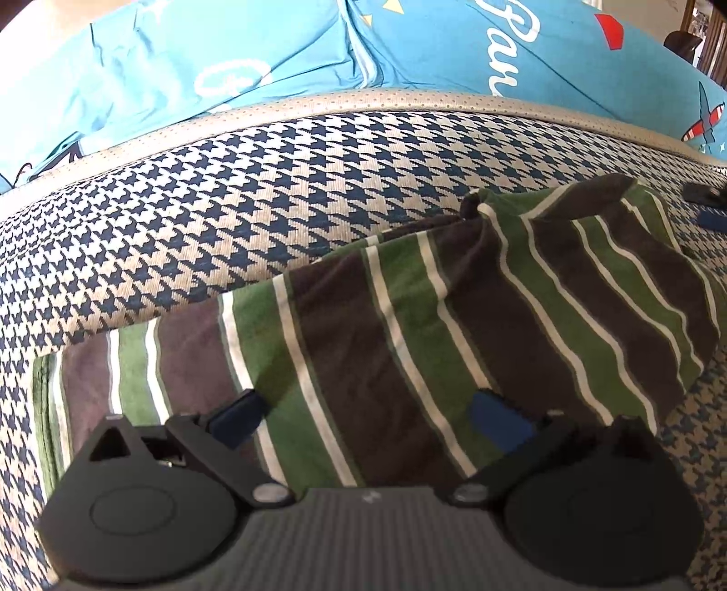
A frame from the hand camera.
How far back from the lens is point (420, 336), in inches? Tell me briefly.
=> From the lens, point (420, 336) is about 6.1 in away.
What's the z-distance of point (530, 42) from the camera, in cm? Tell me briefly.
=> Point (530, 42) has a depth from the camera of 25.5 cm.
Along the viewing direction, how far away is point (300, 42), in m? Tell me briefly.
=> Point (300, 42) is at a depth of 0.241 m.
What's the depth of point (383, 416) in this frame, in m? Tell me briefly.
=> The distance from the camera to point (383, 416) is 0.142 m.
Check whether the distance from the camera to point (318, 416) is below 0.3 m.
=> yes
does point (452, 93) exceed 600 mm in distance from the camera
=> no
